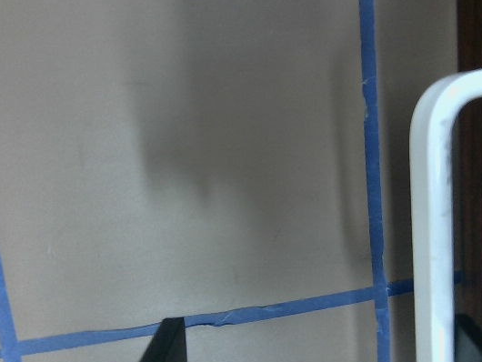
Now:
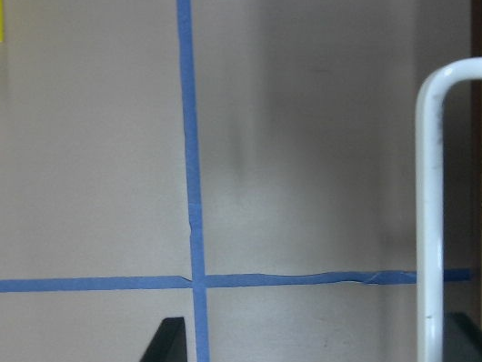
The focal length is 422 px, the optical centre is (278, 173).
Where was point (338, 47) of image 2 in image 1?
[158, 54]
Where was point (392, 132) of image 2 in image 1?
[233, 151]
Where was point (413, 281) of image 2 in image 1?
[273, 316]
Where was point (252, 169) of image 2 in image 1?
[63, 208]
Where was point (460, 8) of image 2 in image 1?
[298, 5]
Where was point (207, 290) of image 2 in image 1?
[23, 358]
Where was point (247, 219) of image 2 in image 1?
[64, 268]
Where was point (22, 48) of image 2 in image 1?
out of view
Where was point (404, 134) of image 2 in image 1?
[246, 152]
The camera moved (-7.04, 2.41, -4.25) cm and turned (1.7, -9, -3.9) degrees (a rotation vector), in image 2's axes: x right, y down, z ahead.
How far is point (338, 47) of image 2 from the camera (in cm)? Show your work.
Same point in image 1: (158, 54)
Lens distortion: small
Without the rotation = (158, 54) rotated by (-1.7, 9, 3.9) degrees = (235, 65)
Disparity in x = 235 − 338 = -103 px
Pixels from centre = 235 − 278 = -43 px
Depth = (focal length × move right − pixels from centre × move ahead) / disparity = (422 × (-7.04) − (-43) × (-4.25)) / (-103) = (-2970.88 − 182.75) / (-103) = -3153.63 / (-103) = 30.6 cm
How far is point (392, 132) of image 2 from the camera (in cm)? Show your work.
Same point in image 1: (233, 151)
Lens distortion: small
Without the rotation = (233, 151) rotated by (-1.7, 9, 3.9) degrees = (301, 163)
Disparity in x = 301 − 392 = -91 px
Pixels from centre = 301 − 278 = 23 px
Depth = (focal length × move right − pixels from centre × move ahead) / disparity = (422 × (-7.04) − 23 × (-4.25)) / (-91) = (-2970.88 − (-97.75)) / (-91) = -2873.13 / (-91) = 31.6 cm
